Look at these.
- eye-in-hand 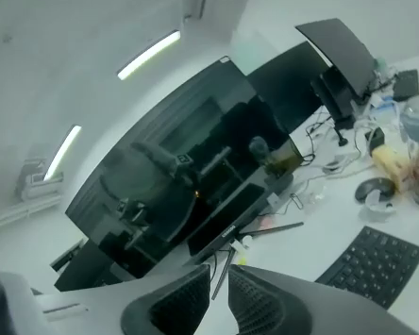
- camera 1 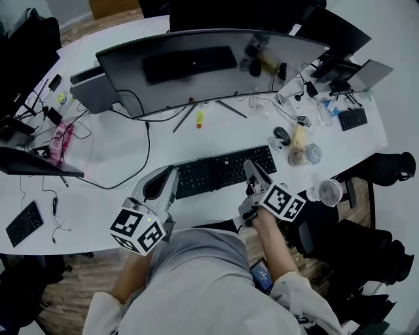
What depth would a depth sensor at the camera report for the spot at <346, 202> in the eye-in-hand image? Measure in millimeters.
256
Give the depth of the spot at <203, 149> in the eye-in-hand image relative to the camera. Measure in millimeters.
347
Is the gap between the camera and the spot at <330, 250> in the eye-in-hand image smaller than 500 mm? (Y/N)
Y.
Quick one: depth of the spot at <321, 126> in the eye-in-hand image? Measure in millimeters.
699
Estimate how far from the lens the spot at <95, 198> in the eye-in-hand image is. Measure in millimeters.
313
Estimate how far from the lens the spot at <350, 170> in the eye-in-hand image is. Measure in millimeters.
313
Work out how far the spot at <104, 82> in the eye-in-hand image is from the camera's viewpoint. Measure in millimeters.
2660
